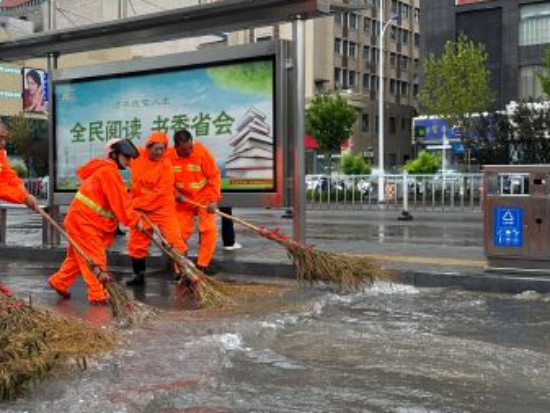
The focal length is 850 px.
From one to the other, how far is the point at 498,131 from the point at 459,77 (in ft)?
31.0

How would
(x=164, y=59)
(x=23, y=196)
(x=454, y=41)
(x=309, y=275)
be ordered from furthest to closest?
(x=454, y=41), (x=164, y=59), (x=309, y=275), (x=23, y=196)

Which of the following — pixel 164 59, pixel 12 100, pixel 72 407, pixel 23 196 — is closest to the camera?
pixel 72 407

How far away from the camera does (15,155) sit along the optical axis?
55469mm

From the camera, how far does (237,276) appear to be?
1003 cm

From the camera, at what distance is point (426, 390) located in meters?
4.63

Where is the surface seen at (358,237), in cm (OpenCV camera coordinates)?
(143, 54, 1507)

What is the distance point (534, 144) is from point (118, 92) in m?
18.8

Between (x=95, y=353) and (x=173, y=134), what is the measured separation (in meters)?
5.75

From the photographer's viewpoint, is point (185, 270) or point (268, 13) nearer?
point (185, 270)

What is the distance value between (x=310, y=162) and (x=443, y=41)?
10115mm

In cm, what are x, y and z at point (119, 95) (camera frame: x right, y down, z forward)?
(-207, -148, 1120)

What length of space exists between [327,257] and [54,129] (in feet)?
16.4

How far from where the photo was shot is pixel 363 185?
2523 cm

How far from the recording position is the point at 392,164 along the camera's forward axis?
226ft

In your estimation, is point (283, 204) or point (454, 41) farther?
point (454, 41)

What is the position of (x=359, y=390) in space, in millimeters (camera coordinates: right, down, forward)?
(445, 979, 4609)

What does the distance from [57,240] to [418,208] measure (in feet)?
42.1

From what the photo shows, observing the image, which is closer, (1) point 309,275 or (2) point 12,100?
(1) point 309,275

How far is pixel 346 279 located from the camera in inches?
337

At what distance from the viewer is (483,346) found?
19.0 feet

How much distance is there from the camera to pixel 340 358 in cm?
540

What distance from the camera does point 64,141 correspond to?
1176 cm
